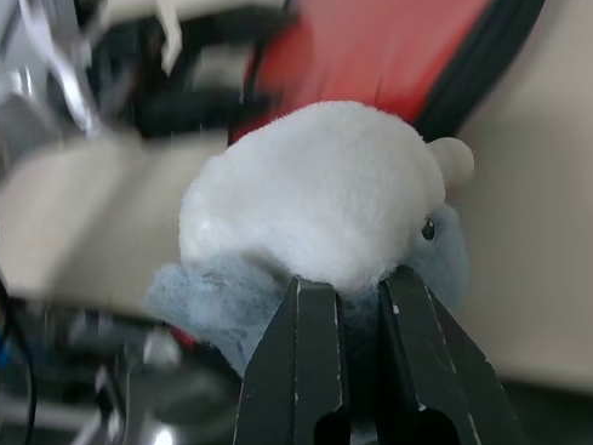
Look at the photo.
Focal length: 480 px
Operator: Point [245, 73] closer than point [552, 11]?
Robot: No
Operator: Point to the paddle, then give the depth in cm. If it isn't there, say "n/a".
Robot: n/a
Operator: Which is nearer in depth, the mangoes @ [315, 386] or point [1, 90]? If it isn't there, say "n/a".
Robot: n/a
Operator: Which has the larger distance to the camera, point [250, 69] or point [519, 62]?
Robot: Point [250, 69]
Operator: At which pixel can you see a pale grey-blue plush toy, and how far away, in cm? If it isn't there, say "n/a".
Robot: [321, 210], 9 cm
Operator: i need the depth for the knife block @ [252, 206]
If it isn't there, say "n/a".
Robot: n/a
